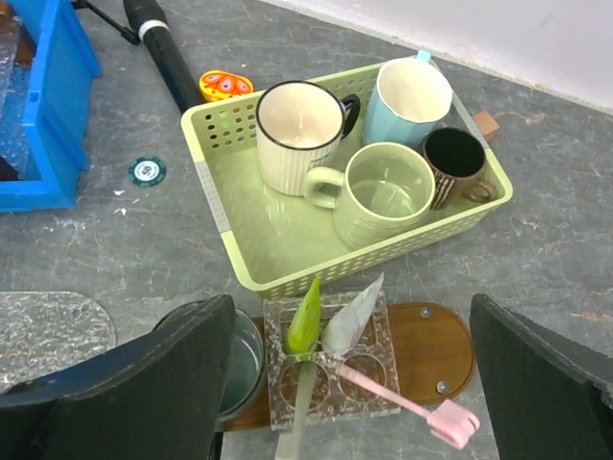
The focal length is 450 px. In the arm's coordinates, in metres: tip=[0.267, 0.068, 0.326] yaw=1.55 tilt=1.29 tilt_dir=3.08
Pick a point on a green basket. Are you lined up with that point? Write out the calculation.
Green basket: at (283, 247)
Where the gripper would land if lowered vertically: (315, 382)
Gap right in the image ≈ -0.035 m
Gap up in the image ≈ 0.155 m
Image right, in the arm's axes = (cos(yaw), sin(yaw)) = (cos(1.55), sin(1.55)) = (0.021, 1.000)
Image up, in the arm's axes = (-sin(yaw), cos(yaw)) = (-1.000, 0.021)
Move = gap right × image right + gap up × image up = -0.035 × (0.021, 1.000) + 0.155 × (-1.000, 0.021) = (-0.156, -0.032) m
Goal = tip + move = (0.267, 0.068) + (-0.156, -0.032) = (0.111, 0.036) m
Length of the move = √((-0.156)² + (-0.032)²) = 0.159 m
Lined up (within 0.02 m)? 0.159 ≥ 0.02, so no
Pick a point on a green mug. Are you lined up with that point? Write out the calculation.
Green mug: at (382, 202)
Where the gripper would land if lowered vertically: (315, 382)
Gap right in the image ≈ 0.074 m
Gap up in the image ≈ 0.213 m
Image right, in the arm's axes = (cos(yaw), sin(yaw)) = (cos(1.55), sin(1.55)) = (0.021, 1.000)
Image up, in the arm's axes = (-sin(yaw), cos(yaw)) = (-1.000, 0.021)
Move = gap right × image right + gap up × image up = 0.074 × (0.021, 1.000) + 0.213 × (-1.000, 0.021) = (-0.211, 0.078) m
Goal = tip + move = (0.267, 0.068) + (-0.211, 0.078) = (0.056, 0.146) m
Length of the move = √((-0.211)² + 0.078²) = 0.225 m
Lined up (within 0.02 m)? 0.225 ≥ 0.02, so no
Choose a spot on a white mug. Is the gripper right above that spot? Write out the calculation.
White mug: at (305, 120)
Where the gripper would land if lowered vertically: (315, 382)
Gap right in the image ≈ -0.020 m
Gap up in the image ≈ 0.269 m
Image right, in the arm's axes = (cos(yaw), sin(yaw)) = (cos(1.55), sin(1.55)) = (0.021, 1.000)
Image up, in the arm's axes = (-sin(yaw), cos(yaw)) = (-1.000, 0.021)
Move = gap right × image right + gap up × image up = -0.020 × (0.021, 1.000) + 0.269 × (-1.000, 0.021) = (-0.269, -0.014) m
Goal = tip + move = (0.267, 0.068) + (-0.269, -0.014) = (-0.002, 0.054) m
Length of the move = √((-0.269)² + (-0.014)²) = 0.269 m
Lined up (within 0.02 m)? 0.269 ≥ 0.02, so no
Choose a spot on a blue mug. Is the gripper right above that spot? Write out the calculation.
Blue mug: at (409, 106)
Where the gripper would land if lowered vertically: (315, 382)
Gap right in the image ≈ 0.088 m
Gap up in the image ≈ 0.282 m
Image right, in the arm's axes = (cos(yaw), sin(yaw)) = (cos(1.55), sin(1.55)) = (0.021, 1.000)
Image up, in the arm's axes = (-sin(yaw), cos(yaw)) = (-1.000, 0.021)
Move = gap right × image right + gap up × image up = 0.088 × (0.021, 1.000) + 0.282 × (-1.000, 0.021) = (-0.280, 0.094) m
Goal = tip + move = (0.267, 0.068) + (-0.280, 0.094) = (-0.013, 0.162) m
Length of the move = √((-0.280)² + 0.094²) = 0.295 m
Lined up (within 0.02 m)? 0.295 ≥ 0.02, so no
